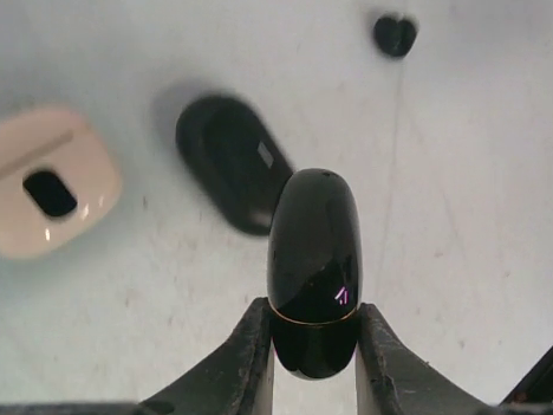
How far do I shift left or right to line up with the cream-white case at [30, 180]?
Answer: left by 0.098m
Range to the glossy black pebble-shaped charging case at [314, 261]?
Answer: 0.118m
How far is the cream-white case at [30, 180] beyond where the jaws currently end, along the gripper axis?
Answer: 0.046m
